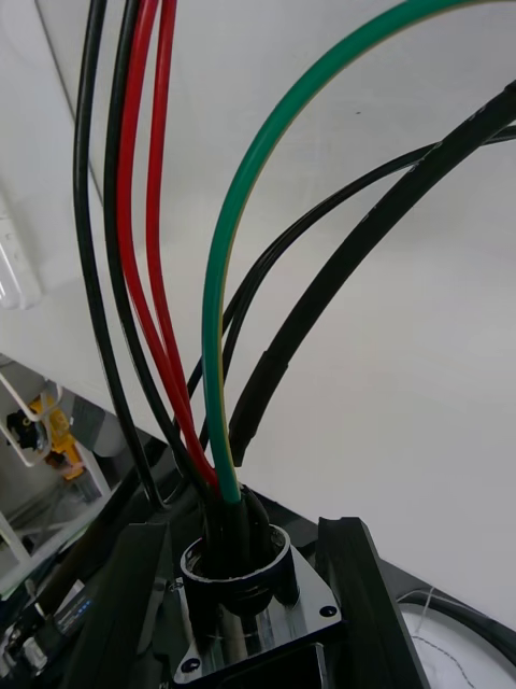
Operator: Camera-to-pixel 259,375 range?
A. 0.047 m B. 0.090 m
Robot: B.
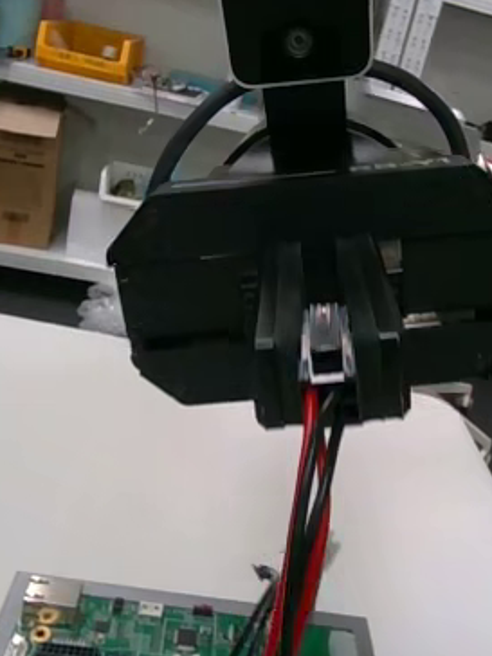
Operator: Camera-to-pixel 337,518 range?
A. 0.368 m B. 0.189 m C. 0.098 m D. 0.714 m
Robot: D.
